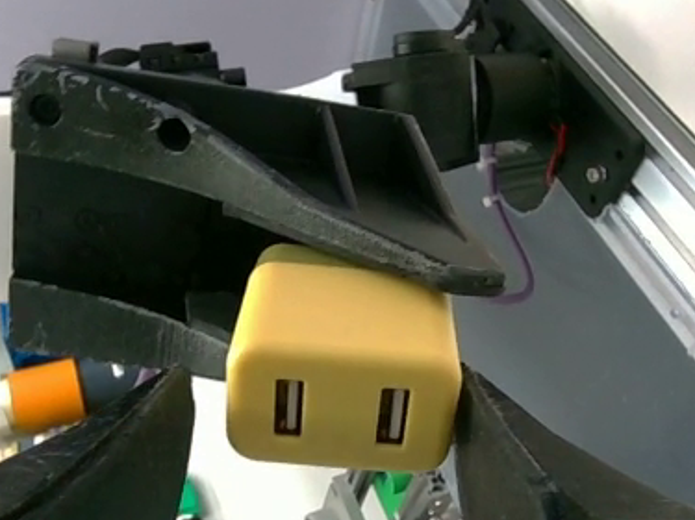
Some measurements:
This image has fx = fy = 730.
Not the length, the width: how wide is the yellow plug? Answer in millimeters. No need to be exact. 40 mm
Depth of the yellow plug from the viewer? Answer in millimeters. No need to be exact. 121 mm
